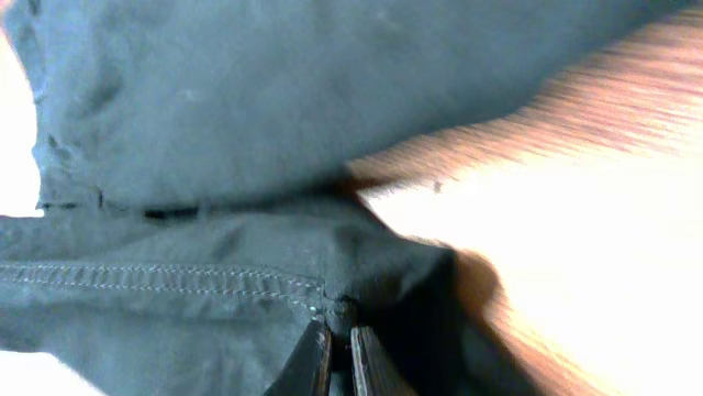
Operator: Need to know the nearer one: point <638, 76> or point <187, 370>.
(A) point <187, 370>
(B) point <638, 76>
Robot: B
Operator: Need to know the nearer one: point <219, 191> or point <516, 361>.
(A) point <516, 361>
(B) point <219, 191>
Robot: A
Operator: Need to know the nearer one: point <77, 223> or point <244, 333>.
(A) point <77, 223>
(B) point <244, 333>
Robot: B
Operator: What's the distance to point <449, 229> from the camera position?
(A) 0.066 m
(B) 0.180 m
(C) 0.109 m
(D) 0.298 m
Robot: C
Operator: How long would a straight line from point <244, 333> to point <77, 223> be?
(A) 0.417 m
(B) 0.209 m
Robot: B
Operator: Give an estimate of the distance between point <449, 229> and point <516, 361>.
(A) 0.012 m
(B) 0.007 m
(C) 0.022 m
(D) 0.040 m
Robot: D
